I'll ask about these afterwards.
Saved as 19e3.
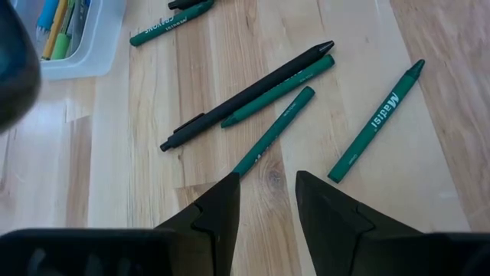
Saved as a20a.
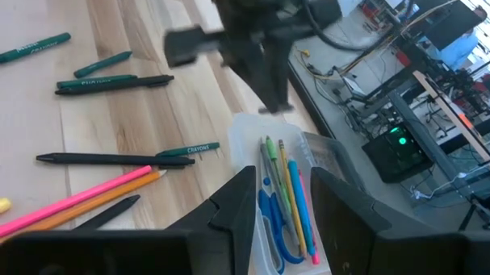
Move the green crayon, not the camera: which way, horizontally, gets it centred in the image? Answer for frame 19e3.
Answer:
left
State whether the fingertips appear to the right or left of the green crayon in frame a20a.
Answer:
right
